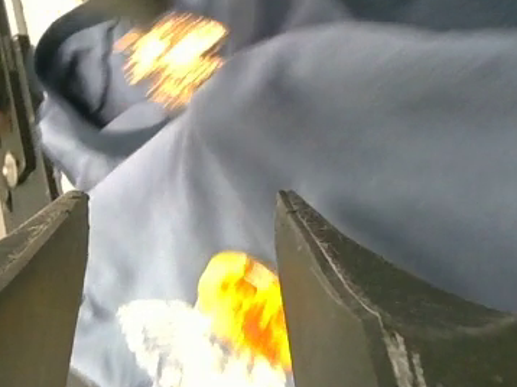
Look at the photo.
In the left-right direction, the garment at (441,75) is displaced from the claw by seven centimetres to the right.
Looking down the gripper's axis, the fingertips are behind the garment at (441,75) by two centimetres.
